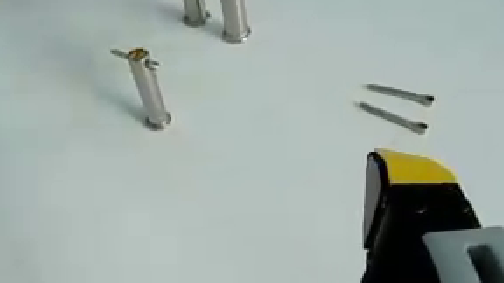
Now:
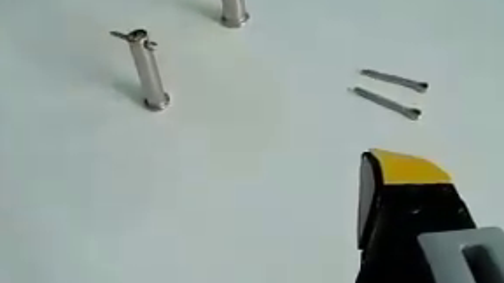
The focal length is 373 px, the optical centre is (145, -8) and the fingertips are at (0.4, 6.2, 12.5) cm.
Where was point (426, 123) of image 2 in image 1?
[431, 135]
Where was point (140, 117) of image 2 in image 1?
[142, 135]
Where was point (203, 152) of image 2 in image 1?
[207, 171]
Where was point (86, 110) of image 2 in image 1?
[87, 127]
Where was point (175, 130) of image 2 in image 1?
[177, 147]
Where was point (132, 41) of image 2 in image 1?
[132, 60]
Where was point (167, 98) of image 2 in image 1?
[169, 118]
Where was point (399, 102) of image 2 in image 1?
[406, 116]
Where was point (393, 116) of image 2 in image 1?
[400, 130]
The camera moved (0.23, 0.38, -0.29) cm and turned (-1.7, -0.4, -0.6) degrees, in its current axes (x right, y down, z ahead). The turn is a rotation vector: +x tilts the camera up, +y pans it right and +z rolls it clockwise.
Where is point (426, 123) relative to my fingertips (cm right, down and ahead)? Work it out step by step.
Same point in image 1: (431, 135)
Lens distortion: too large to triangulate
Estimated depth ~ 17.7 cm
Right of the camera ~ 17.9 cm
Down from the camera ~ 8.4 cm
From the fingertips = (right, down, depth) - fingertips = (17.9, 8.4, 17.7) - (0.4, 6.2, 12.5) = (17.5, 2.2, 5.2) cm
Between the fingers? no
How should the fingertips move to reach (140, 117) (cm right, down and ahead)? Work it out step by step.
Same point in image 1: (142, 135)
Lens distortion: small
Corrected for the turn = (142, 135) rotated by (1.7, 0.4, 0.6) degrees = (143, 122)
Shift in y = 122 - 117 = 5 px, too small to triangulate
Estimated depth ~ 25.4 cm
Right of the camera ~ -0.4 cm
Down from the camera ~ 8.9 cm
From the fingertips = (right, down, depth) - fingertips = (-0.4, 8.9, 25.4) - (0.4, 6.2, 12.5) = (-0.8, 2.7, 12.9) cm
Between the fingers? no
